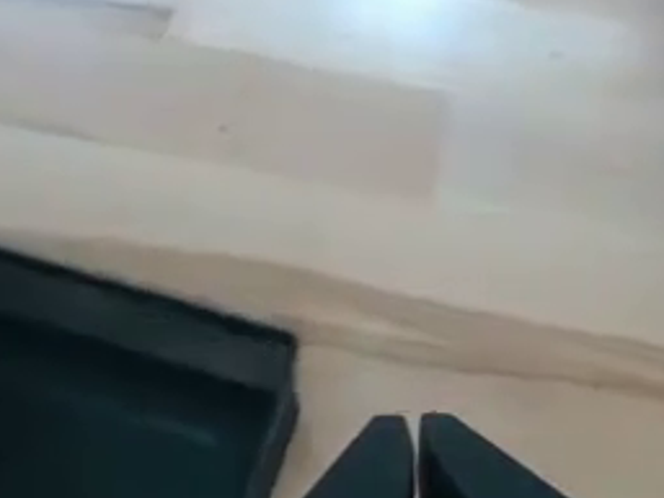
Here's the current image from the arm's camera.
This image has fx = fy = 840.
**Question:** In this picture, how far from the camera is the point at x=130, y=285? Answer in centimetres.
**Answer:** 24.1 centimetres.

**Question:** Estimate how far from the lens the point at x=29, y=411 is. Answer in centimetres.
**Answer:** 22.4 centimetres.

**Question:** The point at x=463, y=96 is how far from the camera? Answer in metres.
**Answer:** 0.278 metres.

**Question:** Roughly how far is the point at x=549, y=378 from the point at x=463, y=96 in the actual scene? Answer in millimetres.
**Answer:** 99 millimetres.

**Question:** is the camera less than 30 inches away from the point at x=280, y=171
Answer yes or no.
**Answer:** Yes.

